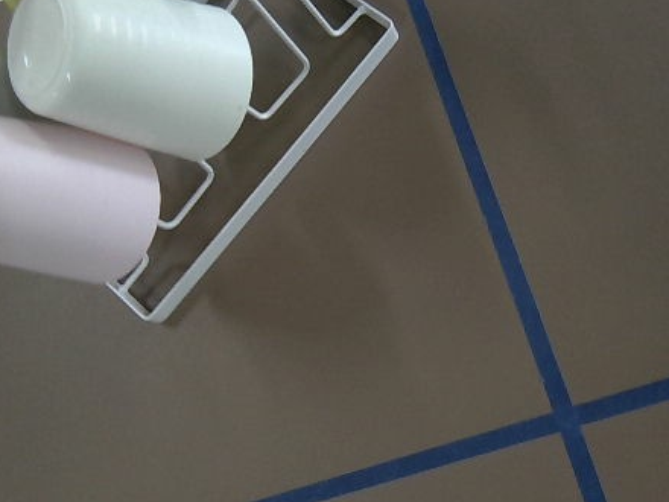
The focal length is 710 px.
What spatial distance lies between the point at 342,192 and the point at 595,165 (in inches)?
5.47

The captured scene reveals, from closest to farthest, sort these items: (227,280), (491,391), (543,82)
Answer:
1. (491,391)
2. (543,82)
3. (227,280)

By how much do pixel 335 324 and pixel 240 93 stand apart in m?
0.135

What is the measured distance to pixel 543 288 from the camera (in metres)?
0.358

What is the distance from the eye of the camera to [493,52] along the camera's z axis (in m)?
0.397

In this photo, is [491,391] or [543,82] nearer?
[491,391]

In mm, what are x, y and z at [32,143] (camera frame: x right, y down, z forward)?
(-125, -44, 303)

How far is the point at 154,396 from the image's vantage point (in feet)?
1.370

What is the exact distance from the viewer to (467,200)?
0.382 m

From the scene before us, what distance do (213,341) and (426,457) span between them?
0.139 m

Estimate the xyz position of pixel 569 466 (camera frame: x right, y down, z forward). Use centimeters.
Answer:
(11.4, 10.4, 33.5)

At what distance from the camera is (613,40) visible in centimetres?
37.6

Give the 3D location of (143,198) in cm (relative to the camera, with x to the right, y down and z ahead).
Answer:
(-8.8, -2.4, 33.3)

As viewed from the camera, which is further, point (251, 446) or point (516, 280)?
point (251, 446)

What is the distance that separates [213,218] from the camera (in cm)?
42.9

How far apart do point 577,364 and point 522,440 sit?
4.7cm

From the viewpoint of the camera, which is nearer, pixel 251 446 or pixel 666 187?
pixel 666 187

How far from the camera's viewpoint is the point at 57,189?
0.306 m

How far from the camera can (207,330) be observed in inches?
16.36

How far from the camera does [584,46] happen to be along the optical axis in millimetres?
380

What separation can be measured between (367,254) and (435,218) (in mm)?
43

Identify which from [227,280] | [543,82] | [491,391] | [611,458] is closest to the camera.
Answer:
[611,458]

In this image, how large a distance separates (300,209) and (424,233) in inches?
3.00
